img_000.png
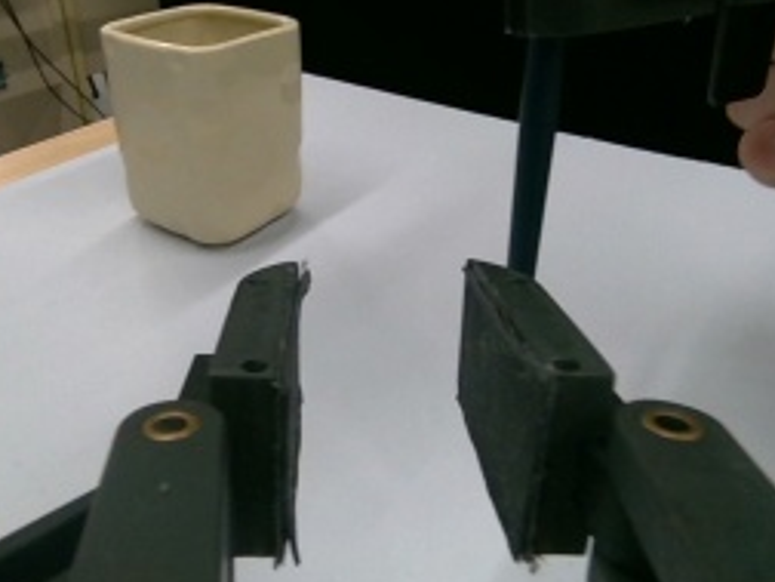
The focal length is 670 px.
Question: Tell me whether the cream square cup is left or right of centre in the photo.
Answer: Left

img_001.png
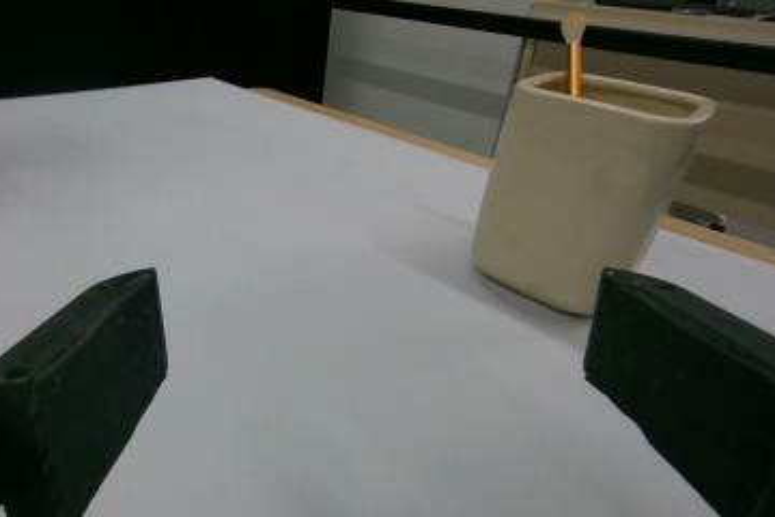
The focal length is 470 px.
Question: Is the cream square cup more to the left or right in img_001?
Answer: Right

